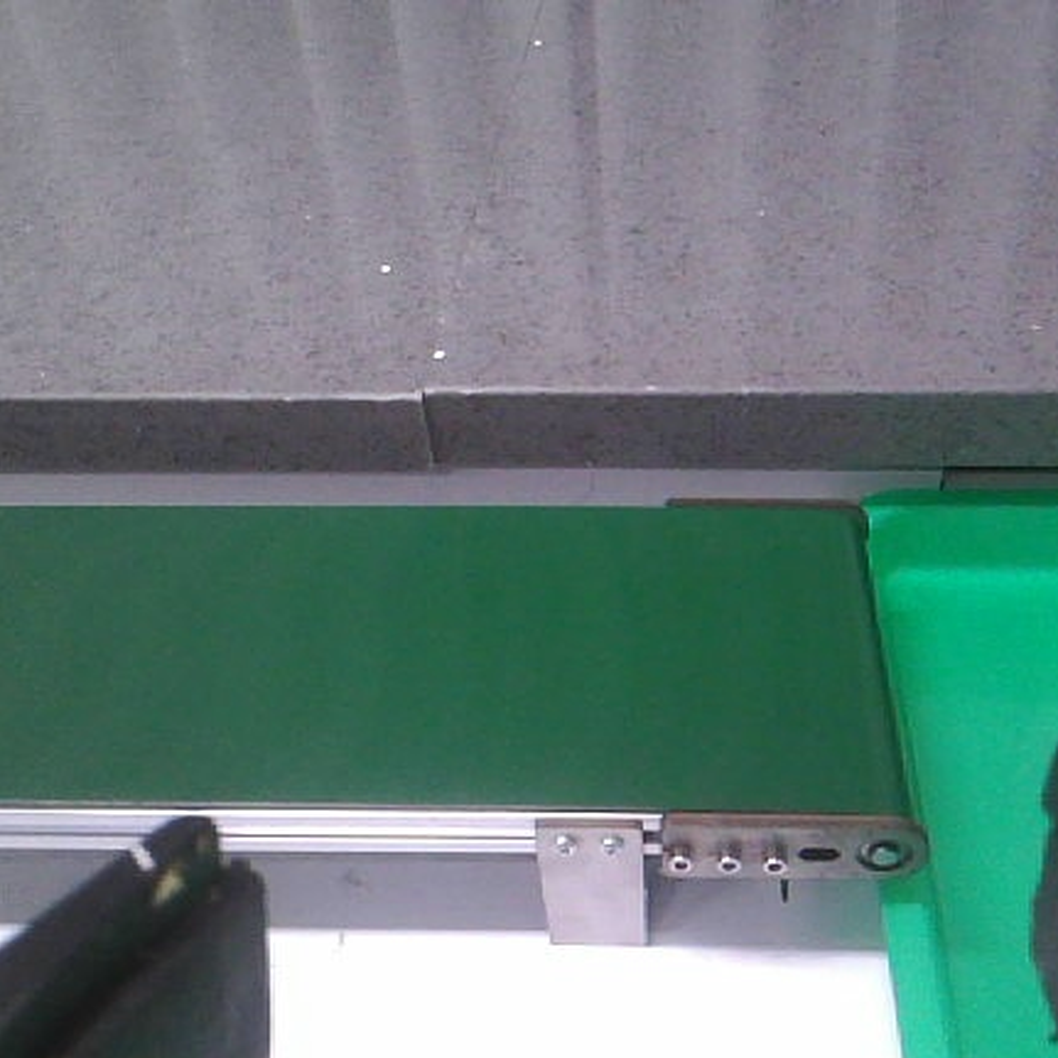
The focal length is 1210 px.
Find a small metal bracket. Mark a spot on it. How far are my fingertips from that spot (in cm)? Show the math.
Where the fingertips would meet: pixel (646, 892), depth ≈ 11.7 cm
Small metal bracket: pixel (587, 860), depth ≈ 38.1 cm
Ahead = object depth - fingertip depth = 38.1 - 11.7 = 26.4 cm
Right of the fingertips ≈ -1.2 cm
Down from the fingertips ≈ 6.2 cm
Straight-line distance = √(ahead² + right² + down²) = √(26.4² + (-1.2)² + 6.2²) = 27.1 cm
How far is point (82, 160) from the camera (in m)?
0.694
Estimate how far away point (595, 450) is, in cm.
52.1
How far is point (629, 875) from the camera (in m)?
0.386
